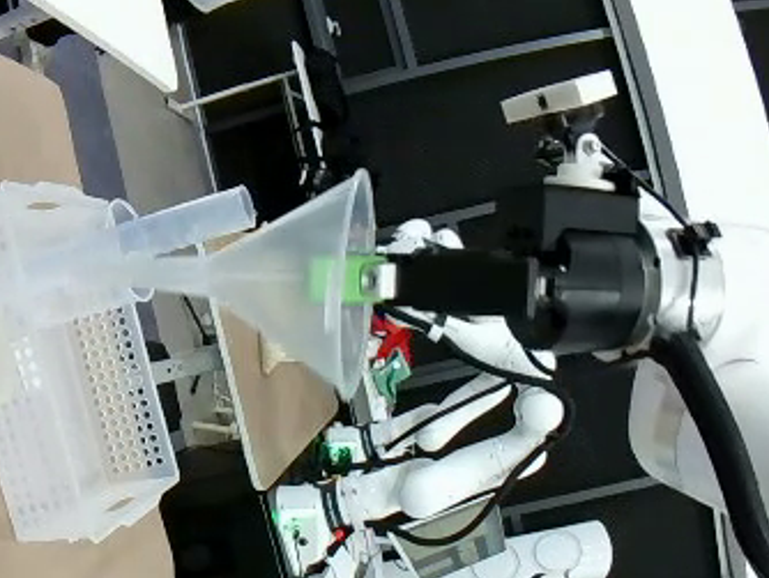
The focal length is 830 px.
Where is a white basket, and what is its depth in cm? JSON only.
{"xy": [93, 355], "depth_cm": 85.1}
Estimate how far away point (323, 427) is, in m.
2.535
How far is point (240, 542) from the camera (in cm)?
190.6
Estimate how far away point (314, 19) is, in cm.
448.3
